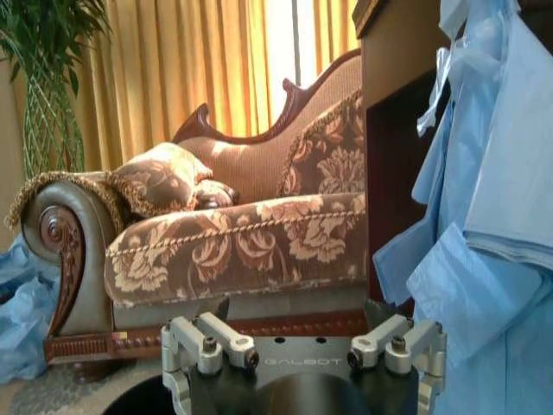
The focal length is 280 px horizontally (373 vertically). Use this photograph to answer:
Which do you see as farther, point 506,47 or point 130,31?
point 130,31

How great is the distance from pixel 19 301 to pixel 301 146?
1.40m

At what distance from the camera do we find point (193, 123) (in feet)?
6.22

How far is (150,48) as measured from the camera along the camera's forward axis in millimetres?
2437

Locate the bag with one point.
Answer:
[484, 217]

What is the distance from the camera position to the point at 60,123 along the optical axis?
2.32 m

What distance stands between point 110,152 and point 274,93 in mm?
1592

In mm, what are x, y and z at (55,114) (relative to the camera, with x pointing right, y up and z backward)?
(-1807, 594, -2249)

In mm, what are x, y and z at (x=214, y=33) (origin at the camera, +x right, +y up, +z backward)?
(-550, 1143, -2380)

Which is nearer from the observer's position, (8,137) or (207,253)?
(207,253)

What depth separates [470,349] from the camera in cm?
21.5

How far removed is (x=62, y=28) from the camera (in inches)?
72.96

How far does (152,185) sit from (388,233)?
90.2 centimetres

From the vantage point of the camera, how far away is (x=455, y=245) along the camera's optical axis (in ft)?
0.76

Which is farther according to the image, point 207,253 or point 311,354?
point 207,253

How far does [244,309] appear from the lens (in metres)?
1.03

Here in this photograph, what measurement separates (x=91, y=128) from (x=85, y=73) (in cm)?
35.9

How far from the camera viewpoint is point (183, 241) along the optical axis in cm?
94.9
